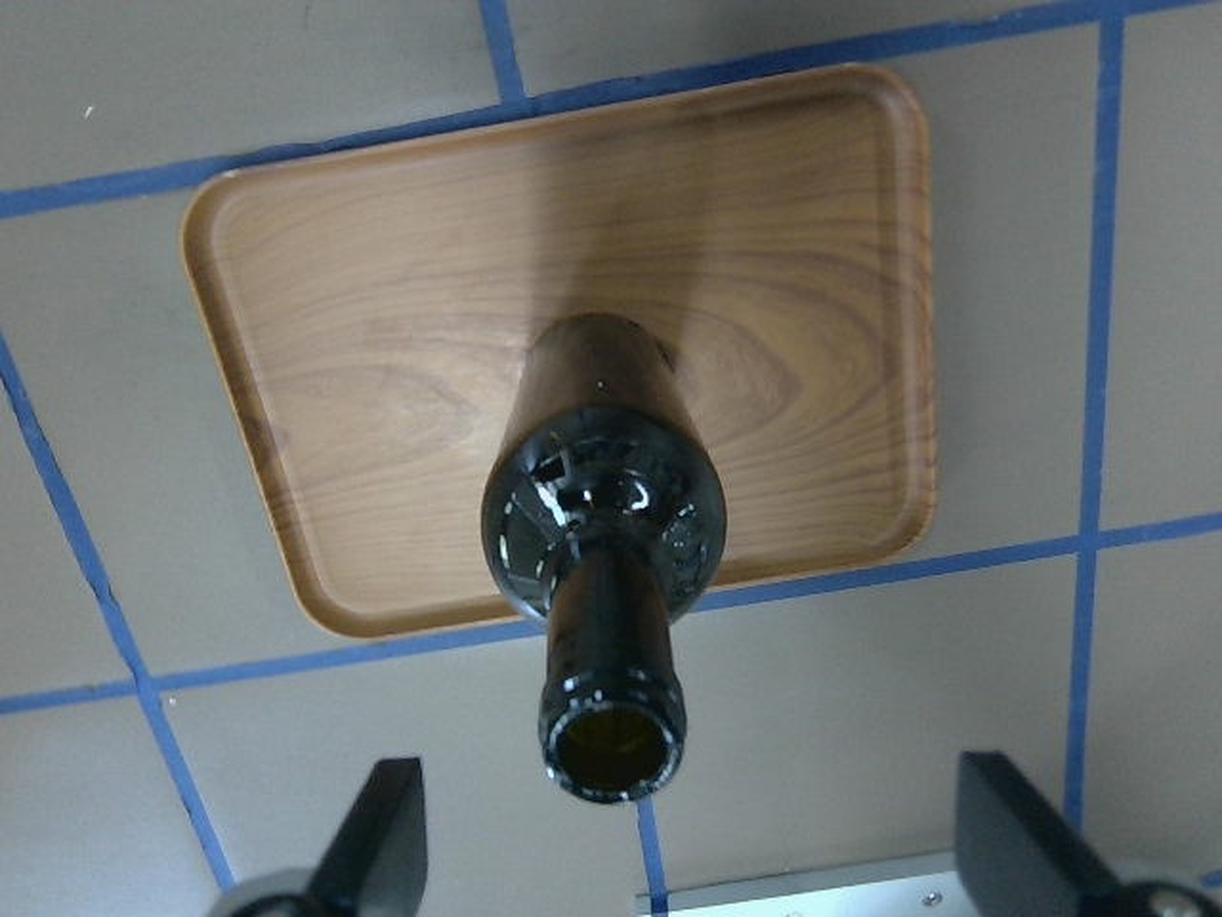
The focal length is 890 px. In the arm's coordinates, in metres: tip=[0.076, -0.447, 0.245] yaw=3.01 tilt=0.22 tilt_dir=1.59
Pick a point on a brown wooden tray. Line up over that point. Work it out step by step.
Brown wooden tray: at (379, 285)
Where the gripper would land: (682, 762)
Gap right in the image: about -0.104 m
Gap up in the image: about 0.057 m
Image right, in the arm's axes = (cos(yaw), sin(yaw)) = (cos(3.01), sin(3.01)) = (-0.991, 0.131)
Image up, in the arm's axes = (-sin(yaw), cos(yaw)) = (-0.131, -0.991)
Move = gap right * image right + gap up * image up = -0.104 * (-0.991, 0.131) + 0.057 * (-0.131, -0.991) = (0.096, -0.070) m
New position = tip + move = (0.076, -0.447) + (0.096, -0.070) = (0.172, -0.517) m
Distance to move = sqrt(0.096^2 + (-0.070)^2) = 0.119 m
Lined up to begin with (within 0.02 m)? 0.119 >= 0.02, so no
